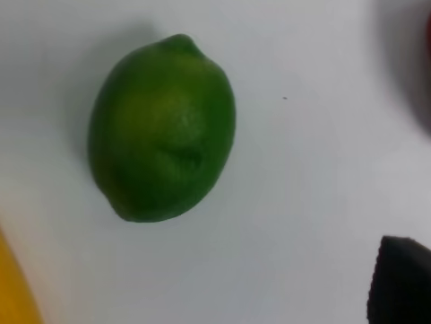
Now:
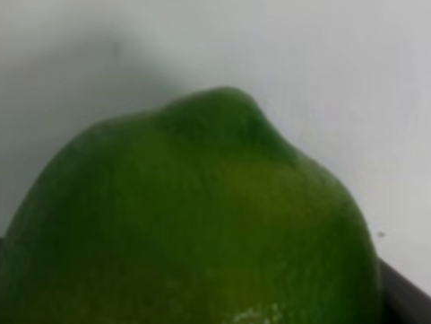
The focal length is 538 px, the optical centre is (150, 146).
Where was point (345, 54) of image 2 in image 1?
out of view
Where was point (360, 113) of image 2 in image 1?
[277, 28]
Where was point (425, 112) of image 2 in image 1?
[310, 26]
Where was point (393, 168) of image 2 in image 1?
[296, 57]
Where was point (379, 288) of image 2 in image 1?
on the gripper
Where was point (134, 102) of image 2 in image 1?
[158, 28]
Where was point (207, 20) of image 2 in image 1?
out of view
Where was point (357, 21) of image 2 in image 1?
out of view
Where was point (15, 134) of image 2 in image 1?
[96, 48]
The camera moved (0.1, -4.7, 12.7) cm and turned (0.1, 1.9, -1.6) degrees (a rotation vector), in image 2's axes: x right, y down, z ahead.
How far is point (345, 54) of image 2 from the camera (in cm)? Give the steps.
Same point in image 1: out of view, so can't triangulate
Depth by eye ≈ 13.5 cm
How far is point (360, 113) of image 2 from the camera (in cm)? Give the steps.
Same point in image 1: (277, 28)
Lens distortion: small
Corrected for the turn = (277, 28) rotated by (-0.1, -1.9, 1.6) degrees = (261, 33)
Disparity in x = 261 − 360 = -99 px
Pixels from centre = 261 − 150 = 111 px
Depth = (focal length × move right − pixels from centre × move ahead) / disparity = (538 × 0.1 − 111 × 12.7) / (-99) = (53.8 − 1409.7) / (-99) = -1355.9 / (-99) = 13.7 cm
